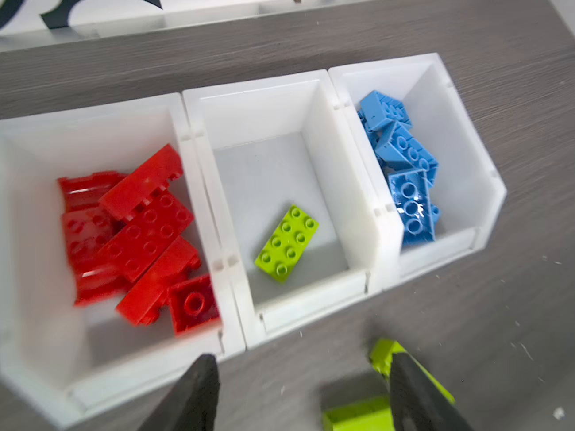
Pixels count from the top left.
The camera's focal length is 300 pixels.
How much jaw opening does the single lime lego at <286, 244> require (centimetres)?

about 3.1 centimetres

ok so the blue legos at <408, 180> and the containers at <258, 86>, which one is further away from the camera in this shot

the blue legos

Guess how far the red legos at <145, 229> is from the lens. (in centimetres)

about 22.2 centimetres

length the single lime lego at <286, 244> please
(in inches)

about 2.4 inches

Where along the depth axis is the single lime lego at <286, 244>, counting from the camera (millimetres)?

about 265 millimetres

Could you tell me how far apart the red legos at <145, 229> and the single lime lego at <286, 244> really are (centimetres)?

about 11.3 centimetres

